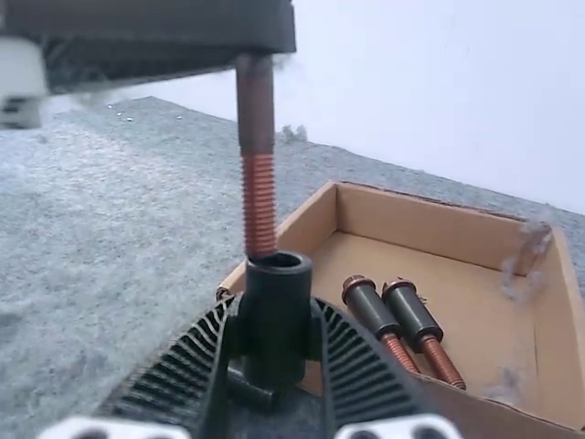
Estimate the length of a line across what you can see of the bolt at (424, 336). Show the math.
True size ~ 1.8 cm
Edges: (410, 345), (439, 327)
Apparent size = sqrt((439 - 410)**2 + (345 - 327)**2) = 34 px
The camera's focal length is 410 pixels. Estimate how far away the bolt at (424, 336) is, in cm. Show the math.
Distance from the camera = focal length * true size / apparent size = 410 * 1.8 / 34 = 21.7 cm
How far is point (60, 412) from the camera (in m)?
0.18
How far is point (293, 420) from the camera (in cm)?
18.5
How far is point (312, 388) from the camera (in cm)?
19.8
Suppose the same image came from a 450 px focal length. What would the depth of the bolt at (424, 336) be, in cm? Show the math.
Distance from the camera = focal length * true size / apparent size = 450 * 1.8 / 34 = 23.8 cm
